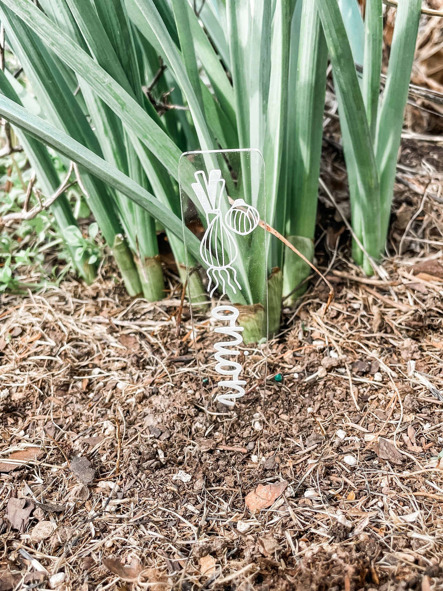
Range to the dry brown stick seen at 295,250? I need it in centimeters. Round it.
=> 26
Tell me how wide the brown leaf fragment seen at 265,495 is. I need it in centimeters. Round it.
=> 1
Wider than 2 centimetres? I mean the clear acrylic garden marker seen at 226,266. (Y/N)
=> Y
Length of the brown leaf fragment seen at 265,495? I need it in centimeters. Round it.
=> 2
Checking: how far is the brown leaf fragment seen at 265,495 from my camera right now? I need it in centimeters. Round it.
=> 24
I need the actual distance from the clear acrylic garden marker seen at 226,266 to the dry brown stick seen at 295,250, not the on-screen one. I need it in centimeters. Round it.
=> 3
